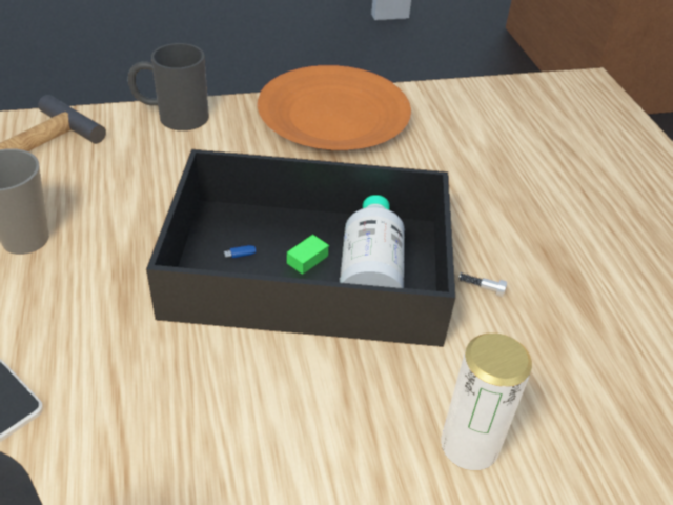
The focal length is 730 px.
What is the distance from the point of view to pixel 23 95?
247.6cm

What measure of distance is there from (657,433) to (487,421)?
20.8 centimetres

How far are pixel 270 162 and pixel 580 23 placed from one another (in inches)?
78.06

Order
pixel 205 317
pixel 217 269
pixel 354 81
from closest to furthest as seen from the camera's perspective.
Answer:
pixel 205 317 → pixel 217 269 → pixel 354 81

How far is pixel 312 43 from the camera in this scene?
2846 millimetres

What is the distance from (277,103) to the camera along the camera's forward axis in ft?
3.42

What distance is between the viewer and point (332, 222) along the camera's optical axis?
2.870ft

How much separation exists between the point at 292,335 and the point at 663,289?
42.5cm

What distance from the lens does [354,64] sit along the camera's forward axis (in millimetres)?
2744

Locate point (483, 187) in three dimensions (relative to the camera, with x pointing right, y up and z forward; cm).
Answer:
(19.1, 8.4, 94.4)

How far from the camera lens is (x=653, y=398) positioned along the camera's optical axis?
0.71m

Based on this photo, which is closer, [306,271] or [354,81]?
[306,271]

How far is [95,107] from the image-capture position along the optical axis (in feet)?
3.38

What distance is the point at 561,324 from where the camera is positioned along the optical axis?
2.556 feet

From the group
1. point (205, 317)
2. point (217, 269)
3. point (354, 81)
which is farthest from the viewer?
point (354, 81)

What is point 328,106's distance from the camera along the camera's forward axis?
1057 mm

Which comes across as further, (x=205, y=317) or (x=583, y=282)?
(x=583, y=282)

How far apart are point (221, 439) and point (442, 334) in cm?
24.0

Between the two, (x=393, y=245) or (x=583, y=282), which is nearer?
(x=393, y=245)

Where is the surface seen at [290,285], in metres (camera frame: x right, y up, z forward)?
(-0.044, -0.032, 0.702)

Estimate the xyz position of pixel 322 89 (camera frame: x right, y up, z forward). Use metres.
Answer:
(-0.021, 0.243, 1.087)

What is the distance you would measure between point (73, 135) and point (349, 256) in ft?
1.51

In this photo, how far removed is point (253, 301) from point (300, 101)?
0.44 meters
